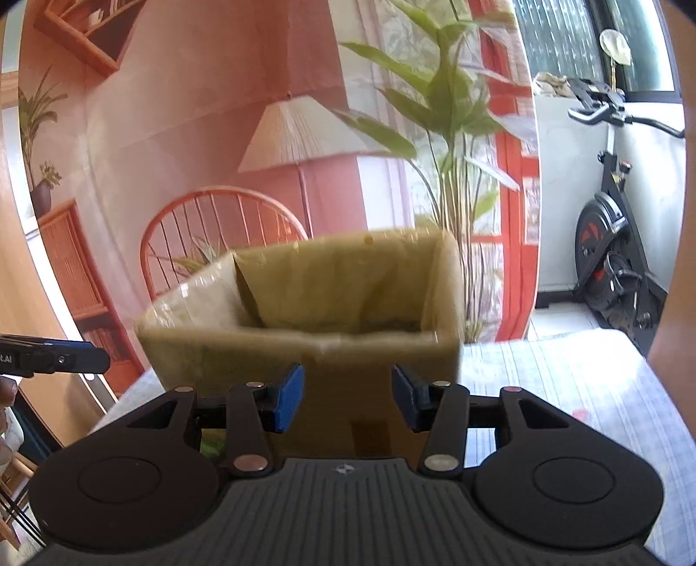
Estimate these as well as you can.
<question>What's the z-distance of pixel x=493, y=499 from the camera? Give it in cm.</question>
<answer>Looks like 4.3 centimetres.</answer>
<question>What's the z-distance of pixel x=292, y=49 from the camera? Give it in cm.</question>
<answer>Looks like 46.1 centimetres.</answer>
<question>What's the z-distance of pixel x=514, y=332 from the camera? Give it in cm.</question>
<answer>Looks like 71.3 centimetres.</answer>
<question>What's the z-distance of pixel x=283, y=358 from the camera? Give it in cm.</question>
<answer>Looks like 20.6 centimetres.</answer>
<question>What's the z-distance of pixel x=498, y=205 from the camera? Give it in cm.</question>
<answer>Looks like 58.8 centimetres.</answer>
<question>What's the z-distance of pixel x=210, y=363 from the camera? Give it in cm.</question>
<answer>Looks like 23.7 centimetres.</answer>
